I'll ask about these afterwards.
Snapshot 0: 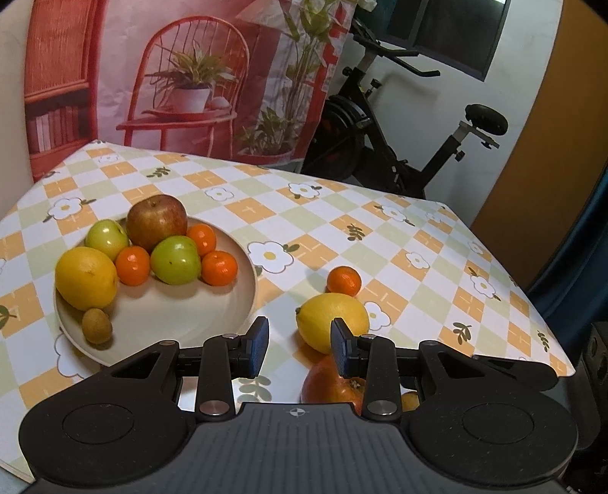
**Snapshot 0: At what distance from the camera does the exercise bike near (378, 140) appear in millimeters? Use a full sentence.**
Looking through the camera, the exercise bike near (378, 140) is about 1277 mm away.

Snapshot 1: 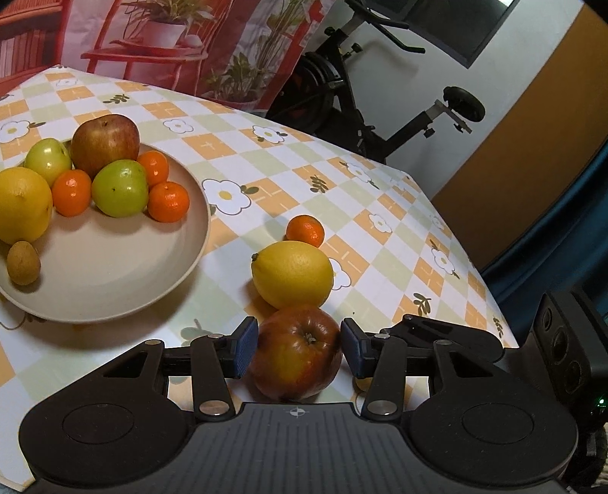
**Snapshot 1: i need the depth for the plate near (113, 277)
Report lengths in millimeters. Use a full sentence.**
The z-distance from the camera to the plate near (113, 277) is 166 mm.

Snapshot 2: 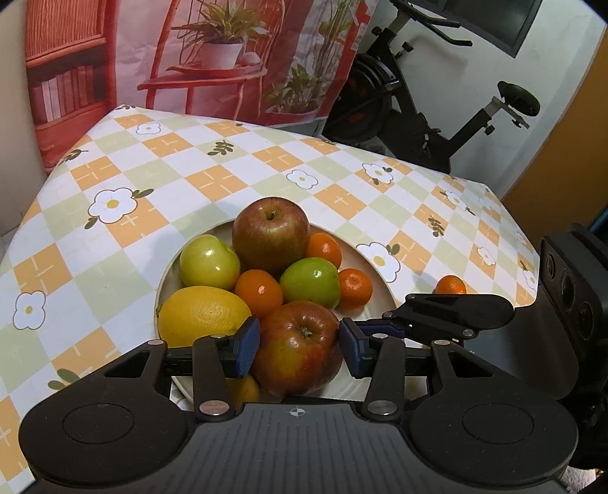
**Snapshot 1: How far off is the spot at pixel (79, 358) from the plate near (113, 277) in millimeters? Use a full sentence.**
A string stretched from the plate near (113, 277) to the spot at pixel (79, 358) would measure 63 mm.

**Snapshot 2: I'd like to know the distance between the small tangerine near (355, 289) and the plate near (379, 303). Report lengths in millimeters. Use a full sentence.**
Measured in 3D, the distance from the small tangerine near (355, 289) to the plate near (379, 303) is 32 mm.

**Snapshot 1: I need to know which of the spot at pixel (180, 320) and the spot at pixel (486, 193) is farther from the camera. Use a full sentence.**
Of the two, the spot at pixel (180, 320) and the spot at pixel (486, 193), the farther is the spot at pixel (486, 193).

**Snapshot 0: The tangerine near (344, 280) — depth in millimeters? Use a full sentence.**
Looking through the camera, the tangerine near (344, 280) is about 294 mm away.

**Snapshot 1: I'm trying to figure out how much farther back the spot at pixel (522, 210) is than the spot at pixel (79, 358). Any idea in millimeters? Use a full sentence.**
The distance from the camera to the spot at pixel (522, 210) exceeds that to the spot at pixel (79, 358) by 608 mm.

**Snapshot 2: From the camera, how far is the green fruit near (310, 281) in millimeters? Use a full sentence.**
The camera depth at the green fruit near (310, 281) is 207 mm.

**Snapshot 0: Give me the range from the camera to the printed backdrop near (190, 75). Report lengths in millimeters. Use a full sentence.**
The printed backdrop near (190, 75) lies at roughly 718 mm from the camera.

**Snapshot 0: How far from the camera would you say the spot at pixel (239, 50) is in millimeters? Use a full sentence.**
The spot at pixel (239, 50) appears at a camera distance of 785 mm.

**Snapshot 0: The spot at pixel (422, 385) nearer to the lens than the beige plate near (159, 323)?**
yes

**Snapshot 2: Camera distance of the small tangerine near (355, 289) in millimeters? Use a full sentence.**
The distance from the camera to the small tangerine near (355, 289) is 236 mm.

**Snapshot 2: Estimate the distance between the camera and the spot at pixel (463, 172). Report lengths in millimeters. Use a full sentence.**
The range from the camera to the spot at pixel (463, 172) is 1374 mm.

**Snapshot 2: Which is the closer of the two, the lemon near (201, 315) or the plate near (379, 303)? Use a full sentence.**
Between the lemon near (201, 315) and the plate near (379, 303), the one closer to the camera is the lemon.

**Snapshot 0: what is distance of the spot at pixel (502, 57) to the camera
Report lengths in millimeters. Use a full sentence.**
The range from the camera to the spot at pixel (502, 57) is 930 mm.

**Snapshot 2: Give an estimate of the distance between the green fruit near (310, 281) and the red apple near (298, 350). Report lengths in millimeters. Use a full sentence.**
The actual distance between the green fruit near (310, 281) and the red apple near (298, 350) is close to 72 mm.

